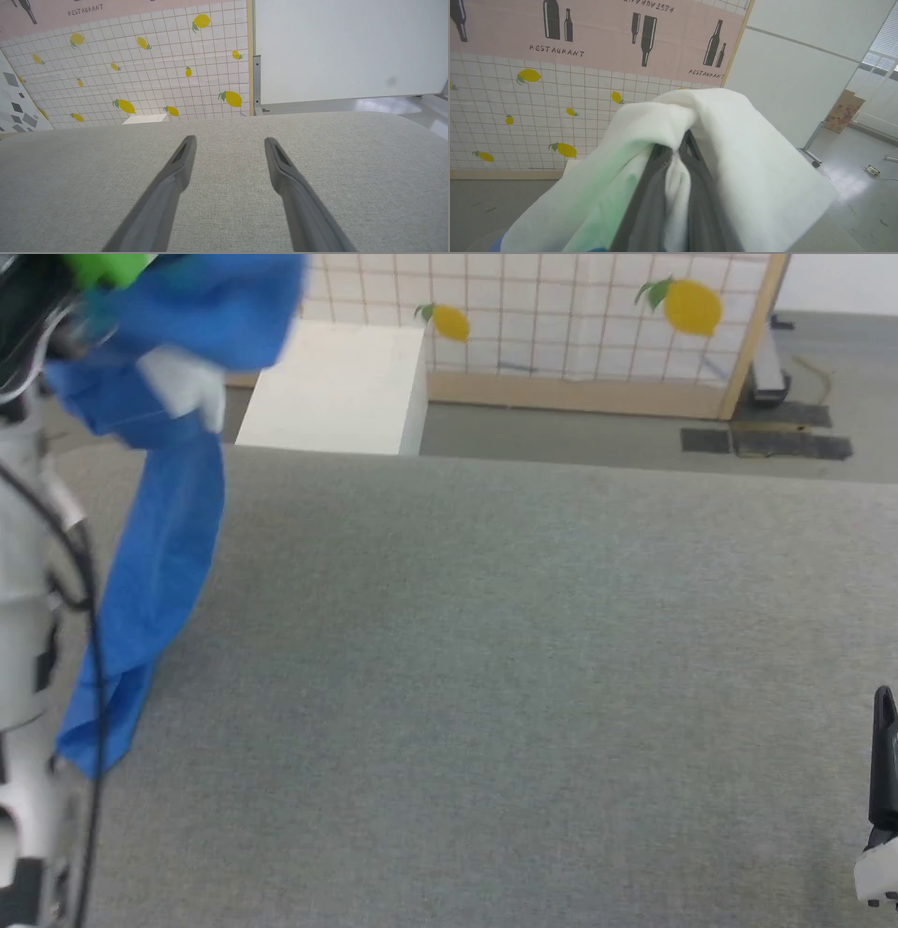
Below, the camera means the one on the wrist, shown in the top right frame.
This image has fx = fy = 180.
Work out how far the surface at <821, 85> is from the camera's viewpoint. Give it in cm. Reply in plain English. Roughly 127.8 centimeters from the viewpoint.
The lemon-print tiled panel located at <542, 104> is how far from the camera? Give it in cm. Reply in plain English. I'd estimate 68.9 centimeters.
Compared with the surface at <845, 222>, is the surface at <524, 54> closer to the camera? Yes
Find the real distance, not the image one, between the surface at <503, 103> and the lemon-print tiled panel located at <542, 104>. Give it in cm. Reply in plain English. About 13.3 centimeters apart.
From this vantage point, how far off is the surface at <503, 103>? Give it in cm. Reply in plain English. Maybe 64.7 centimeters.
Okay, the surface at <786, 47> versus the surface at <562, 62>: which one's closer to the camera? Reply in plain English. Should be the surface at <562, 62>.
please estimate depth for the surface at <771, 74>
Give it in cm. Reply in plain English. About 111.1 centimeters from the camera.
